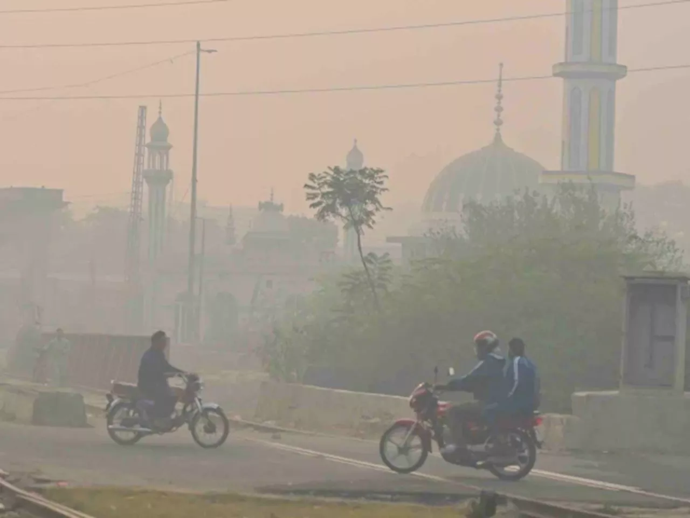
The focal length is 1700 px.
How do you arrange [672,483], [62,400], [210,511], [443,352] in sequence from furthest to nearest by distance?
[443,352] → [62,400] → [672,483] → [210,511]

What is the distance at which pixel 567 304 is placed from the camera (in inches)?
1200

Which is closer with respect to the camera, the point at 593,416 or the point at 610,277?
the point at 593,416

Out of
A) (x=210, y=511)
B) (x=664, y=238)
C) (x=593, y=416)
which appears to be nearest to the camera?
(x=210, y=511)

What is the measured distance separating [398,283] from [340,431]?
21882 mm

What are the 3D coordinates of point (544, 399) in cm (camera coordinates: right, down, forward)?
(334, 235, 2853)

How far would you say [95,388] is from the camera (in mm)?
47938

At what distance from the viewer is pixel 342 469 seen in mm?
17766

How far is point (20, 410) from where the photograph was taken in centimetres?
2872

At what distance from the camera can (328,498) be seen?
1442 centimetres

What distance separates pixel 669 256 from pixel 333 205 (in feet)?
63.9

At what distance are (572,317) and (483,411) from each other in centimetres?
1298

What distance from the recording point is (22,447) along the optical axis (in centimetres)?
2036

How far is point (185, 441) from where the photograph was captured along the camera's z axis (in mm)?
22594

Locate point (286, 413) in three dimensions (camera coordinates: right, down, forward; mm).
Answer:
(-1009, 2664, 29406)

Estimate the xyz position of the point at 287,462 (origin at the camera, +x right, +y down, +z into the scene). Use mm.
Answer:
(-632, 2234, 18766)

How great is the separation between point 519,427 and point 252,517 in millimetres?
5339

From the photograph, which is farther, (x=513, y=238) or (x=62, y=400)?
(x=513, y=238)

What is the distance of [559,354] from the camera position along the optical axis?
29359 millimetres

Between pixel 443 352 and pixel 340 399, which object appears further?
pixel 443 352

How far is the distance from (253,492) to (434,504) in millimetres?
1624

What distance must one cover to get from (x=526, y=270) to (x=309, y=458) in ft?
43.4

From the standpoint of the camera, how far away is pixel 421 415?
17.6 m
